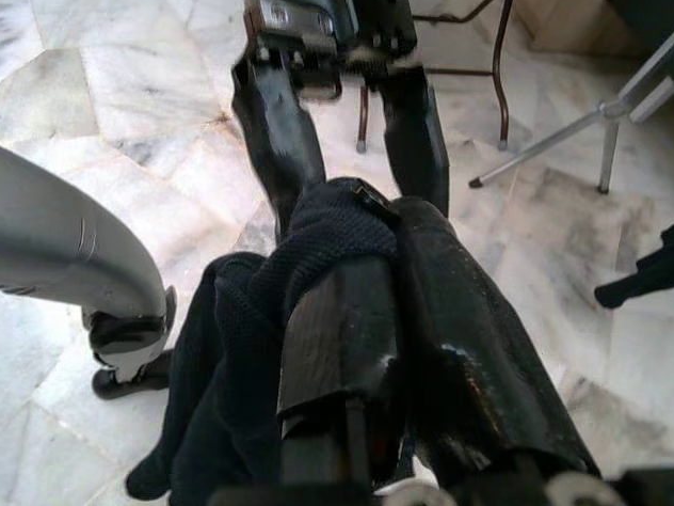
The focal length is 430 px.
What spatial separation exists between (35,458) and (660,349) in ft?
4.320

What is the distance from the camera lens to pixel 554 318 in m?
1.023

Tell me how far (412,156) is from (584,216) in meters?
1.227

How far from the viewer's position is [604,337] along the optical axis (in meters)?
1.023

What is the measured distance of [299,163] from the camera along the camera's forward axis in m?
0.141

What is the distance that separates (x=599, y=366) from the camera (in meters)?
0.984

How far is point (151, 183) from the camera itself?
3.291 feet

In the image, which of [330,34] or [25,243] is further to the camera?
[25,243]

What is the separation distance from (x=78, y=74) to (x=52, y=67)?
64mm

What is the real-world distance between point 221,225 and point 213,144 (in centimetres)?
24.1

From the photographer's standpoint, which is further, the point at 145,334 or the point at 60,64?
the point at 60,64

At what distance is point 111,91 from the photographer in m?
1.111

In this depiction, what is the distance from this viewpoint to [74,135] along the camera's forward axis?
102.6cm

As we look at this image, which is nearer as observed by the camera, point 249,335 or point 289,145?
point 249,335

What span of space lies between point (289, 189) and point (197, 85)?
46.34 inches

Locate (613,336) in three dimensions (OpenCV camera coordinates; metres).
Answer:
(0.659, 0.199, 1.029)

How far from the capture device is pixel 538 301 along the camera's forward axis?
103.8 cm

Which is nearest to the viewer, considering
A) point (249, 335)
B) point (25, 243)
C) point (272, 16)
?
point (249, 335)

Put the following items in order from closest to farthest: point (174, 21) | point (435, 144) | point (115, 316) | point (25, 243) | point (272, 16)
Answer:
1. point (272, 16)
2. point (435, 144)
3. point (25, 243)
4. point (115, 316)
5. point (174, 21)

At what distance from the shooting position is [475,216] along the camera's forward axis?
1133mm

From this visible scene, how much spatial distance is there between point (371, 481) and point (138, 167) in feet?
3.578

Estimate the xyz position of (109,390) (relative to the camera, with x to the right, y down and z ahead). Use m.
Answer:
(-0.393, 0.237, 0.750)

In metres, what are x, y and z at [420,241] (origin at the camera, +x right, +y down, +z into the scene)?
(0.014, -0.002, 0.071)
